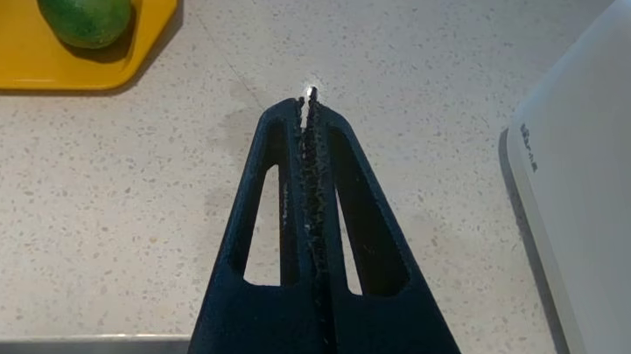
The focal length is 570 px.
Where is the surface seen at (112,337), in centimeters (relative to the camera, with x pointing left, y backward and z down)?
(11.5, -30.7, 9.1)

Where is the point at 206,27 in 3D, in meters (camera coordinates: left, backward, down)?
(0.085, -0.425, -0.117)

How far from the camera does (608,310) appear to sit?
304mm

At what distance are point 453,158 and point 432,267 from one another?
0.09 metres

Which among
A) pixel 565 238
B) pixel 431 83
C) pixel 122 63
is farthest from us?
pixel 431 83

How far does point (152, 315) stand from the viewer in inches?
12.49

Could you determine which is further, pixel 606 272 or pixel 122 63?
pixel 122 63

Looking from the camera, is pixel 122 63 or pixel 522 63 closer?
pixel 122 63

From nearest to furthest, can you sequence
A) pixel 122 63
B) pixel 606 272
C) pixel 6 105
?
pixel 606 272 → pixel 6 105 → pixel 122 63

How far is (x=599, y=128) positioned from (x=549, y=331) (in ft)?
0.43

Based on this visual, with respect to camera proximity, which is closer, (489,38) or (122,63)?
(122,63)

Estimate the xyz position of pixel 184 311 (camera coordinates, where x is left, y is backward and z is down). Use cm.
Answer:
(7.7, -32.2, 7.8)

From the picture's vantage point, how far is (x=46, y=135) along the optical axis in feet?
1.17

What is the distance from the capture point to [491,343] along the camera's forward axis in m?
0.35

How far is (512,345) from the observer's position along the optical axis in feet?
1.15

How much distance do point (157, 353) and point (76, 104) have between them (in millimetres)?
179

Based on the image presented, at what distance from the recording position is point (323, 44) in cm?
43.7

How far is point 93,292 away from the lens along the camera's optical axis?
316 mm

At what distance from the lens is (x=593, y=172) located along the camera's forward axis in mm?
312

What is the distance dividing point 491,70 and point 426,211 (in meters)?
0.14

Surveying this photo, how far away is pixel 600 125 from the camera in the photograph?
30.5 cm

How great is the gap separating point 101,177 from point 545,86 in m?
0.28

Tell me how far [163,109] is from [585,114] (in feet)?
0.85
